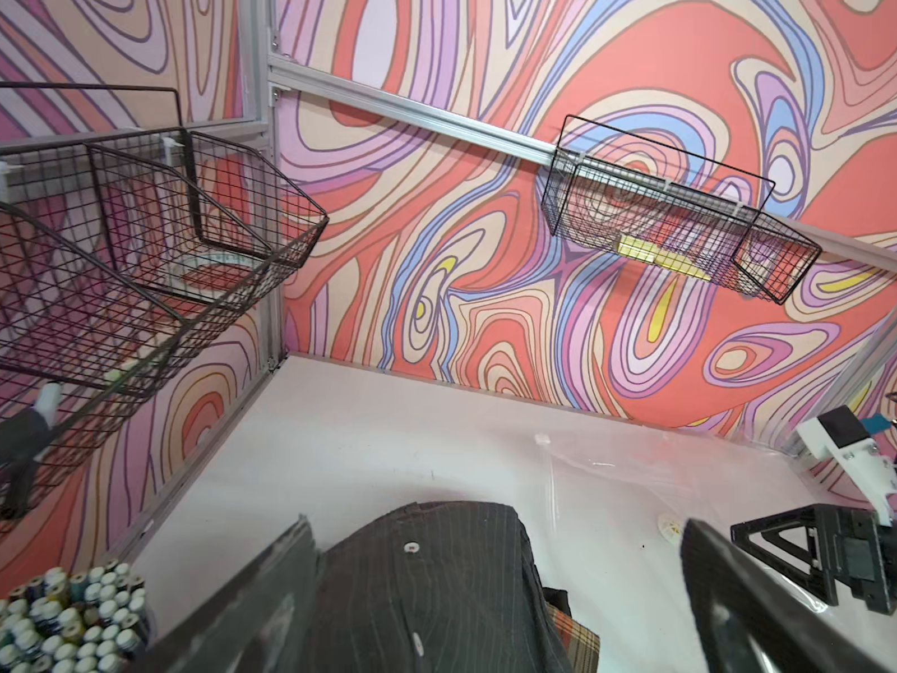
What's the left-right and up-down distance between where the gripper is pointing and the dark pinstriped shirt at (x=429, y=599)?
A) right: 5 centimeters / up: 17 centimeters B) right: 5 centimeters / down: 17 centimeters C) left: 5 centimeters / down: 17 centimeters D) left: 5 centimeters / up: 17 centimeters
C
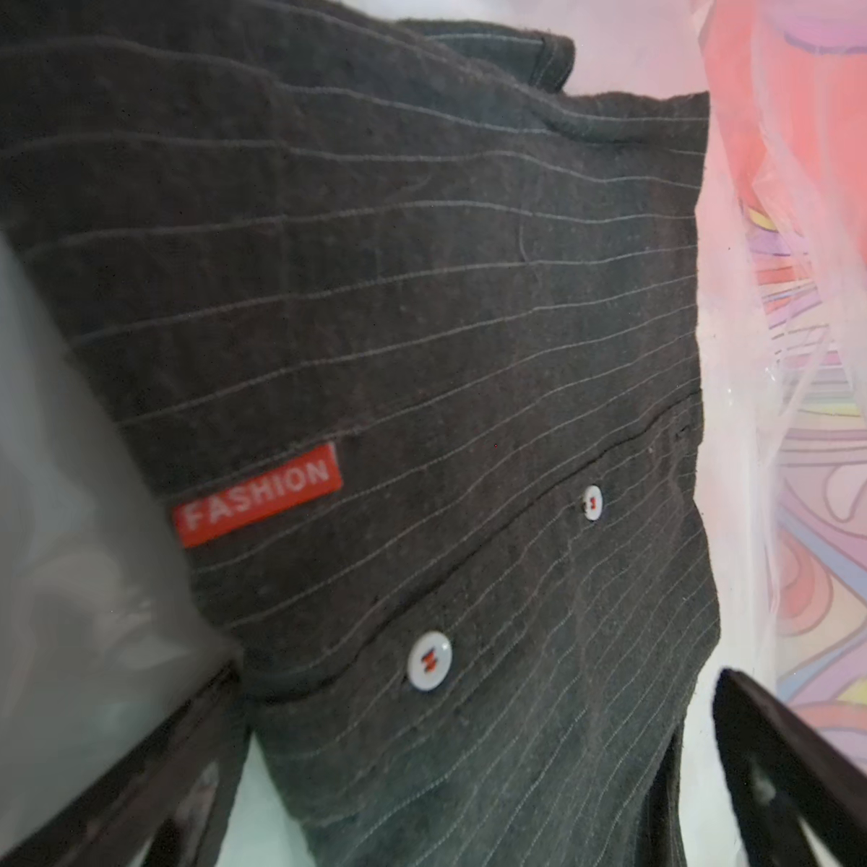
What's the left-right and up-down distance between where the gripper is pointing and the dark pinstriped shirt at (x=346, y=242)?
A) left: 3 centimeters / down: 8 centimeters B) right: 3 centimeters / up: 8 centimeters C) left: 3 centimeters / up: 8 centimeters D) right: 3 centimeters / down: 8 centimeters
C
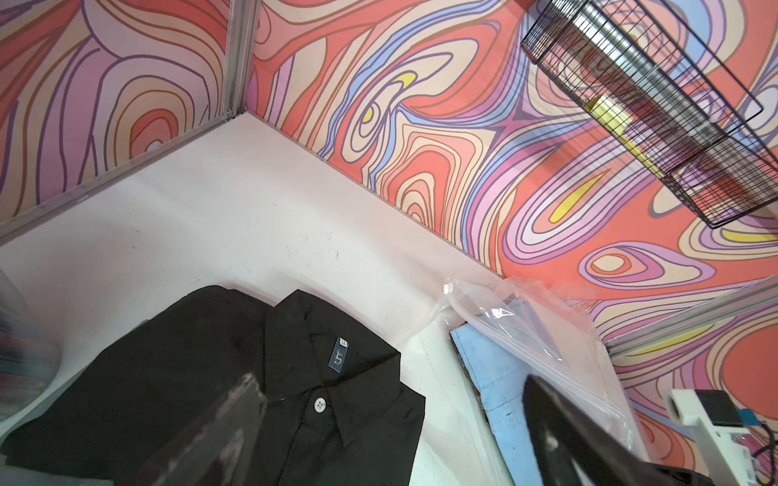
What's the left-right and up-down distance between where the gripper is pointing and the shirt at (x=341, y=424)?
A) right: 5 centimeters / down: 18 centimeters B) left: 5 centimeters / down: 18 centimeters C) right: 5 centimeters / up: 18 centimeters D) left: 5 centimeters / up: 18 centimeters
B
